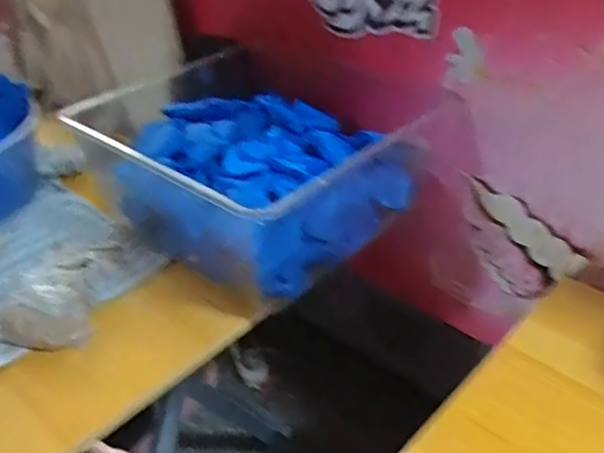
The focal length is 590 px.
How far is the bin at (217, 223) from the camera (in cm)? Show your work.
Opposite edges: (58, 111), (393, 218)
Real size ≈ 38.3 cm
Size in the image = √((393 − 58)² + (218 − 111)²) = 352 px
Distance from the camera = focal length × real size / size in the image = 590 × 38.3 / 352 = 64.2 cm
